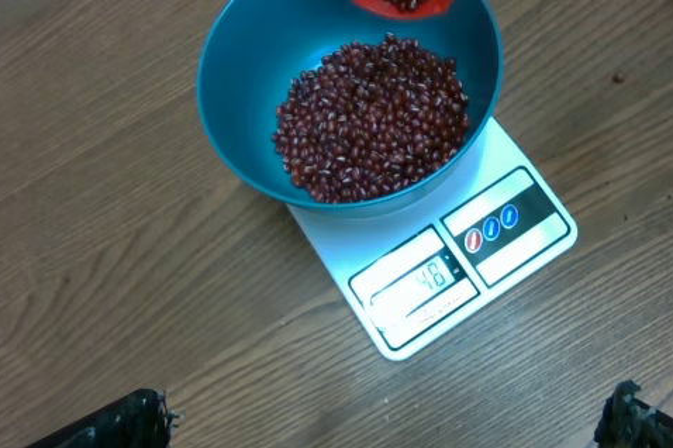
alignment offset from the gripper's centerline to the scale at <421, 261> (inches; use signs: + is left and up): (-0.8, -2.5)
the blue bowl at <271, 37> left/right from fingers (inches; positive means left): 3.0
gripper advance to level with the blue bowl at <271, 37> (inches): 10.0
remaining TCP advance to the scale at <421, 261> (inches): 7.7
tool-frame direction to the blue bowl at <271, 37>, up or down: up
